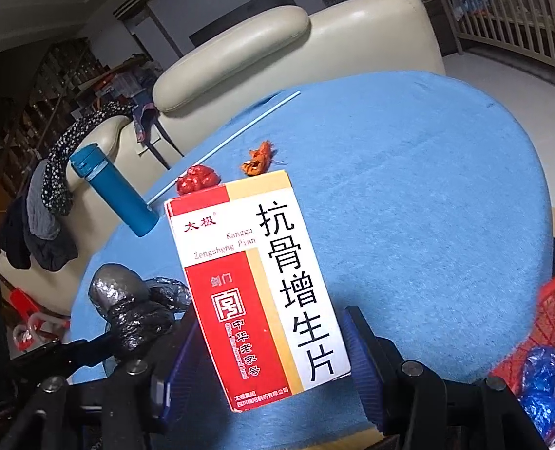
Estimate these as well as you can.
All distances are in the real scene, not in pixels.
Between the point at x=150, y=182 and the point at x=385, y=169, what's the distance?
34.3 in
Where along the depth axis is the point at x=502, y=63, counting from the camera?
59.8 in
What is the distance between the camera and the point at x=244, y=52?
27.9 in
Which one is closer to the lens, the point at x=449, y=266 or the point at x=494, y=361, in this image?
the point at x=494, y=361
How far is the point at x=502, y=63 away from the point at x=494, y=361?
96.6 in
So is the point at x=385, y=169 further from the camera than 20 in, would you say? Reply YES or NO.
NO
